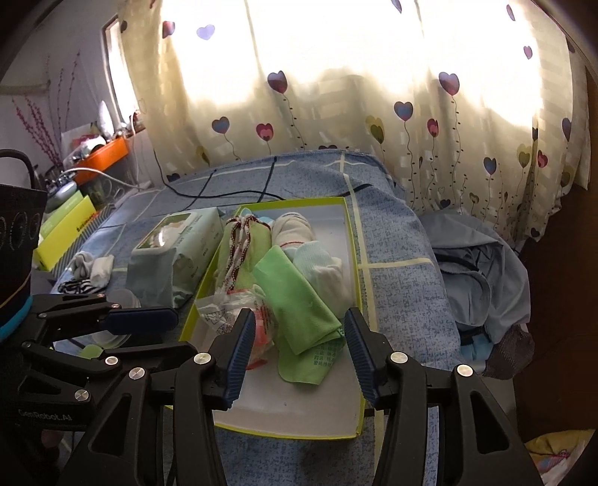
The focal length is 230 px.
Looking at this photo, what's the depth of the bed at pixel (404,276) in centimetres?
22.9 centimetres

Looking at this photo, what's the depth of the folded green cloth at pixel (299,310) in centimetres?
18.0 centimetres

Looking at this photo, what's the depth of the surface at (320,422) in centimetres?
13.9 centimetres

